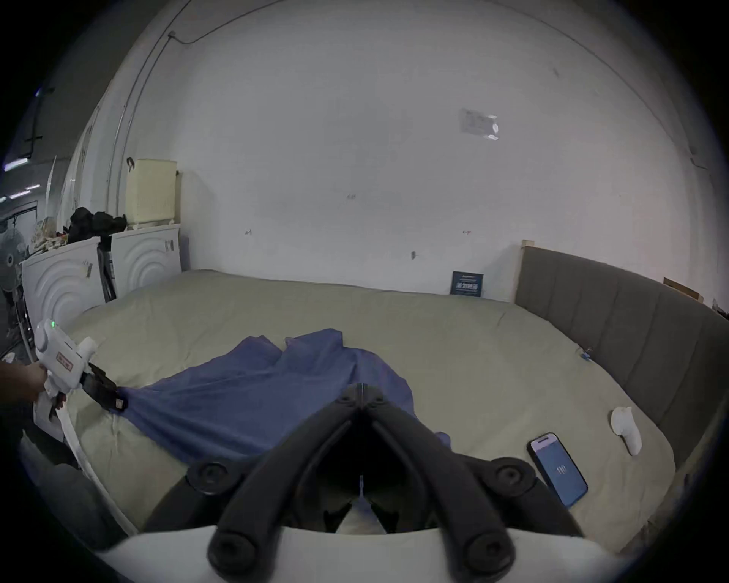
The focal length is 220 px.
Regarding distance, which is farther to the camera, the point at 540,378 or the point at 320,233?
the point at 320,233

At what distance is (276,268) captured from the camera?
1221 mm

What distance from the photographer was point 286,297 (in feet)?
2.892

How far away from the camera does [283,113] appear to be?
94.7 cm

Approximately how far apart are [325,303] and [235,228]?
2.913 feet

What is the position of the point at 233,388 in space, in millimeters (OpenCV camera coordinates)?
(-251, 185, 336)

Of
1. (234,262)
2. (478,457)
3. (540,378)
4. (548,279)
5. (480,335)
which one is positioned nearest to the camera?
(478,457)

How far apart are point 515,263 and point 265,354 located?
1254 mm

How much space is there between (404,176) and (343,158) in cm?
33.9

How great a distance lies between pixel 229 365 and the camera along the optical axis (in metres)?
0.392

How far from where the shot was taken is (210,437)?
8.92 inches

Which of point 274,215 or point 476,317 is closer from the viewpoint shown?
point 476,317

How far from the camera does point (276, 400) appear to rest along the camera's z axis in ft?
1.099

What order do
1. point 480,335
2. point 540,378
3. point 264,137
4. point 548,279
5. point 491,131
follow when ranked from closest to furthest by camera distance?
point 540,378 → point 480,335 → point 548,279 → point 491,131 → point 264,137

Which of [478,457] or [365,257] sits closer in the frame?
[478,457]

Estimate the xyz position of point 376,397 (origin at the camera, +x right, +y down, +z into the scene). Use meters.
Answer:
(0.006, 0.050, 0.095)

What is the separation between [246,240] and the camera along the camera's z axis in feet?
3.943

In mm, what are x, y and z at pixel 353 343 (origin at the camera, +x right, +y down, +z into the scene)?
(-29, 136, 556)

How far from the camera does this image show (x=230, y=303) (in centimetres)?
75.0

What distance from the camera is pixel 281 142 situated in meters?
1.006

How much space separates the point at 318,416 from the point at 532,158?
1485mm

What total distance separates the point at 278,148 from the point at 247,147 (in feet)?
0.799

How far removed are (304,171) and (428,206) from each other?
2.278 feet
